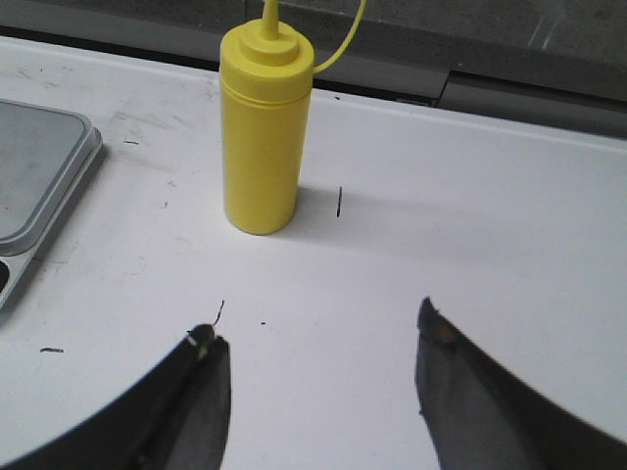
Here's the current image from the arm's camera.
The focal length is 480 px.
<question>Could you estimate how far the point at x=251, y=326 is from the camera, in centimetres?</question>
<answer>~36.8 cm</answer>
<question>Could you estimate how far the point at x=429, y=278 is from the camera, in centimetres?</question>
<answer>~41.6 cm</answer>
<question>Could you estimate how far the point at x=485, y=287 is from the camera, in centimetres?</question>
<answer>~41.7 cm</answer>
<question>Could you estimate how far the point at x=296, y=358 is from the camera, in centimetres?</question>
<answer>~35.7 cm</answer>
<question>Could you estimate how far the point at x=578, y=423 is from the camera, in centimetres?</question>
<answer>~7.0 cm</answer>
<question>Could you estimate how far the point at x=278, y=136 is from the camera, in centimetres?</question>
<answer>~32.6 cm</answer>
